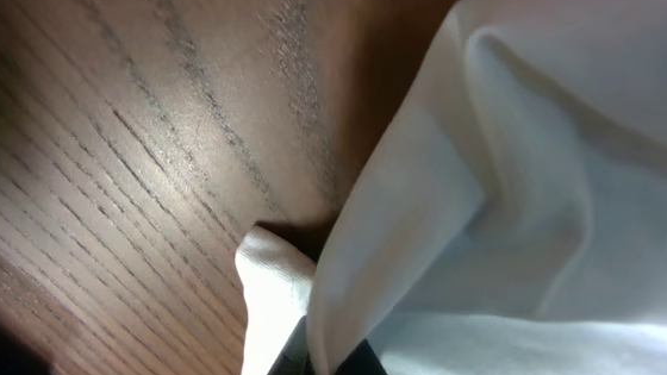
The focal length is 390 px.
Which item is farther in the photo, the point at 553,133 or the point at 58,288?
the point at 58,288

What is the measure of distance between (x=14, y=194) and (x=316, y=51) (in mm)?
91

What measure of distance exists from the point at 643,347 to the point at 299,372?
10.7 centimetres

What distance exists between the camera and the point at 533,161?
8.8 cm

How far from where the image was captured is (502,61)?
0.080 metres

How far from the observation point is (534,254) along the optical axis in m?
0.098

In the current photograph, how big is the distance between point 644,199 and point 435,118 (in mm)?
56

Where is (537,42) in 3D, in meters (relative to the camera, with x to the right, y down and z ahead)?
(0.040, -0.029, 0.078)

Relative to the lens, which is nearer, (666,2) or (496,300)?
(666,2)

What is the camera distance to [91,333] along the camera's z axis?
12.5 cm

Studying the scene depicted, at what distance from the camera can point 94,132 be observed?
93 mm

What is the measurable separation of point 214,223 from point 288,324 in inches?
1.38

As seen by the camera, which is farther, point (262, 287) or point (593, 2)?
point (262, 287)

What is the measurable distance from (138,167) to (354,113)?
56 millimetres

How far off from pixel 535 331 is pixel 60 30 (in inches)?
5.54

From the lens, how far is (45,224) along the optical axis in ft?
0.347

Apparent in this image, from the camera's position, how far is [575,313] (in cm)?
10.5

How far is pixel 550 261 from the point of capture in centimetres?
9.8

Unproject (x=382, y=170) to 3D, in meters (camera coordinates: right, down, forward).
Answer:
(0.011, -0.004, 0.091)

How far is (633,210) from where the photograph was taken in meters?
0.095

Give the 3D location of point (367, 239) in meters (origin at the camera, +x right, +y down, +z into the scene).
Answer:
(0.008, 0.013, 0.096)
